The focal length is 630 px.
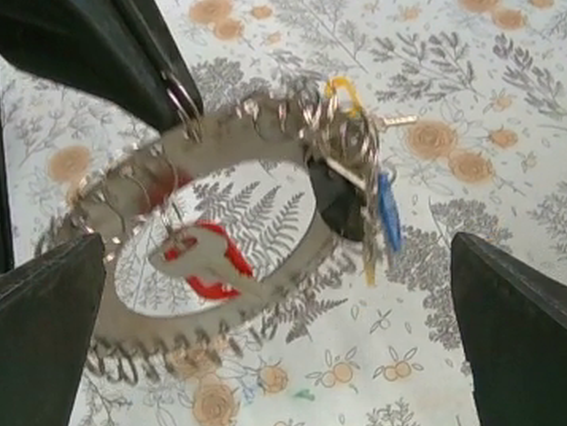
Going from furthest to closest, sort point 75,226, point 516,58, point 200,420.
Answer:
point 516,58 > point 200,420 > point 75,226

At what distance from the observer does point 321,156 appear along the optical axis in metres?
0.203

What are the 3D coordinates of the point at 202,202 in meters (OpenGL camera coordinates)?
(-0.063, 0.009, -0.486)

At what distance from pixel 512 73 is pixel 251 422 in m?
0.345

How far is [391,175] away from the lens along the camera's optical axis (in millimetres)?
474

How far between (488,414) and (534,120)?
1.335ft

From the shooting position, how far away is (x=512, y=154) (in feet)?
1.533

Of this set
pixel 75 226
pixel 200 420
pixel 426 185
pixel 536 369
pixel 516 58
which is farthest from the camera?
pixel 516 58

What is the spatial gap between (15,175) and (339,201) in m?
0.406

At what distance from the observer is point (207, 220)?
47.6 cm

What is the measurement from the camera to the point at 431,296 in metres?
0.413

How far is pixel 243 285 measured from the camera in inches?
8.88

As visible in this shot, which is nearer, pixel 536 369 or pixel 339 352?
pixel 536 369

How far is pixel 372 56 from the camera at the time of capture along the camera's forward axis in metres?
0.553

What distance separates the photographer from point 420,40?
0.554m

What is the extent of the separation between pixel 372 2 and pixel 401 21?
0.135 ft

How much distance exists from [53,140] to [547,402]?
52.6 centimetres

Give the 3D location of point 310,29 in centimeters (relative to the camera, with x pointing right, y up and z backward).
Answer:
(2.6, 17.5, -58.6)

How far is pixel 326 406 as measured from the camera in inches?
15.09

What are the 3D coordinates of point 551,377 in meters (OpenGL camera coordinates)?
(0.040, -0.024, -0.095)

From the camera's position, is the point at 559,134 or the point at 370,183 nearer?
the point at 370,183

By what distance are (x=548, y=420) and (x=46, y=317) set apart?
0.283ft
